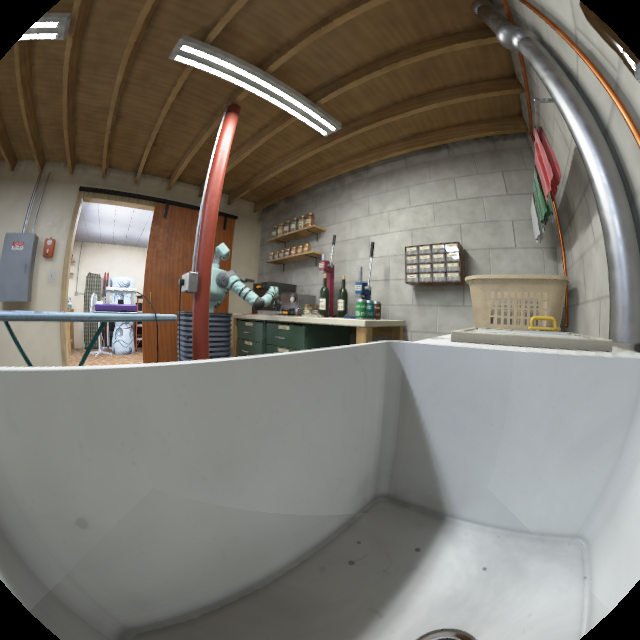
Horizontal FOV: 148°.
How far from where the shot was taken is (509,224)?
125.8 centimetres

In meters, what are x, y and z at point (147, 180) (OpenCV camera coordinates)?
(-1.898, -1.535, 1.963)

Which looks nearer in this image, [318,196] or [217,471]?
[217,471]

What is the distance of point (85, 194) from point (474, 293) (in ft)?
10.975

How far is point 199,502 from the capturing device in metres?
0.161

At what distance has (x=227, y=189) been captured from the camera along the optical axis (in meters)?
2.603

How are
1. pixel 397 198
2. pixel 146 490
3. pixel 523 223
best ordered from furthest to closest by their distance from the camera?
pixel 397 198 > pixel 523 223 > pixel 146 490

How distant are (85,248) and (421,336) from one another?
6.572 m

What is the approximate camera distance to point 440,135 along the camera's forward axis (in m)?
1.381

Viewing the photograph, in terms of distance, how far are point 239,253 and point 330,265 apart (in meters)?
1.513

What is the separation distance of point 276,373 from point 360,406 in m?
0.166

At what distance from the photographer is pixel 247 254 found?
3050 mm

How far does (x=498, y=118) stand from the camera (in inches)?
40.91

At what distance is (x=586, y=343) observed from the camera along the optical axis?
291 millimetres

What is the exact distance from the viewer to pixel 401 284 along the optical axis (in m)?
1.853

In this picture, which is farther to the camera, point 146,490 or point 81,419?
point 146,490

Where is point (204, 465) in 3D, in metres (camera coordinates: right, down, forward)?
(-0.099, 0.124, 0.171)

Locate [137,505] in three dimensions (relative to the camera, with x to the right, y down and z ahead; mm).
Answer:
(-145, 148, 119)

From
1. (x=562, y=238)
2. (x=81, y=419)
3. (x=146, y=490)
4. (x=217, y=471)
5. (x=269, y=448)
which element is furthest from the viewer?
(x=562, y=238)

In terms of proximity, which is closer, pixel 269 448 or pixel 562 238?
pixel 269 448

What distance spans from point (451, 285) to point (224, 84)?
2.107 m

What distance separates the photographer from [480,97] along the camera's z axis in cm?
83.3

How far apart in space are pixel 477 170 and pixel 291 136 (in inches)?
59.77
